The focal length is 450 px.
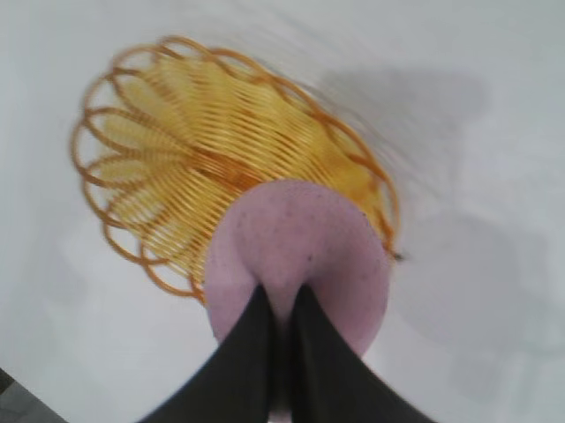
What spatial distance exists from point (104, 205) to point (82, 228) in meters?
0.062

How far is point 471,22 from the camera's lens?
0.226m

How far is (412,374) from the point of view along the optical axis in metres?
0.251

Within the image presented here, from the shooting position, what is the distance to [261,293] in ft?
0.375

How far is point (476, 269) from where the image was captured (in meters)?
0.230

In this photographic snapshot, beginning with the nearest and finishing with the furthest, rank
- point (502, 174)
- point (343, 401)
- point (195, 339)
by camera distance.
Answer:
point (343, 401) < point (502, 174) < point (195, 339)

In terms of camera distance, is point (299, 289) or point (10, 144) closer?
point (299, 289)

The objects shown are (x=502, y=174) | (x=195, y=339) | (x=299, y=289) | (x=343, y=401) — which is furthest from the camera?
(x=195, y=339)

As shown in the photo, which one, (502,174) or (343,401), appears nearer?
(343,401)

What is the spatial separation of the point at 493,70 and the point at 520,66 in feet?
0.040

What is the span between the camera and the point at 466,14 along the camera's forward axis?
0.226 meters

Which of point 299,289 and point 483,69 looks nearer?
point 299,289

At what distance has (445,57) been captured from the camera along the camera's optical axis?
0.229 meters

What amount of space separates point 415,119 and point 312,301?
0.504 feet

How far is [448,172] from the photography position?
230 mm

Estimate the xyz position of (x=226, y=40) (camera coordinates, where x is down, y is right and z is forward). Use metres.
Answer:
(-0.091, -0.033, 0.256)

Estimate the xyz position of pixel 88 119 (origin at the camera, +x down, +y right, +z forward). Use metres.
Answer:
(-0.044, -0.106, 0.245)

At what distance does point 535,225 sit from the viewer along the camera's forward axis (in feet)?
0.727

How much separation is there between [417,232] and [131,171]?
0.516 feet

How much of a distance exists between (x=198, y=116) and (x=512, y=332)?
0.648 feet

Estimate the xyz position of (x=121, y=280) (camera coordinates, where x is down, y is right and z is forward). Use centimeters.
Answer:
(5.0, -10.5, 29.1)

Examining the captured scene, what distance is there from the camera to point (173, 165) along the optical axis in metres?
0.255

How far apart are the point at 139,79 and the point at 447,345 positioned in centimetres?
21.4
